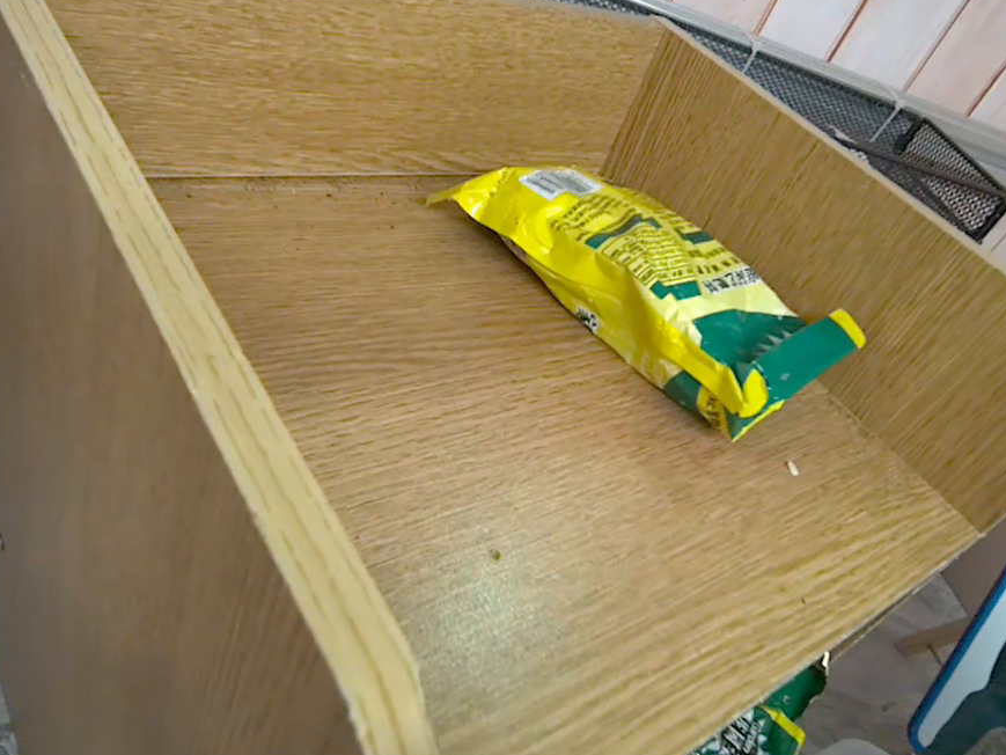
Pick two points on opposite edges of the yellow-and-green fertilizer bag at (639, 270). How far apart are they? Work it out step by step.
Real size ~ 13.8 cm
Endpoints: (496, 170), (803, 386)
Size in pixels = sqrt((803 - 496)**2 + (386 - 170)**2) = 375 px
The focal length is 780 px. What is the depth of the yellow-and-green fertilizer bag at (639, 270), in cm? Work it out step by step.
Distance from the camera = focal length * real size / size in pixels = 780 * 13.8 / 375 = 28.7 cm
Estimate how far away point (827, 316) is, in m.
0.307
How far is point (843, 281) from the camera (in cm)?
31.4
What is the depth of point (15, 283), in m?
0.212
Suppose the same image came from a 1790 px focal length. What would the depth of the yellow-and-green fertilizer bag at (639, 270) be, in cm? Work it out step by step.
Distance from the camera = focal length * real size / size in pixels = 1790 * 13.8 / 375 = 65.9 cm
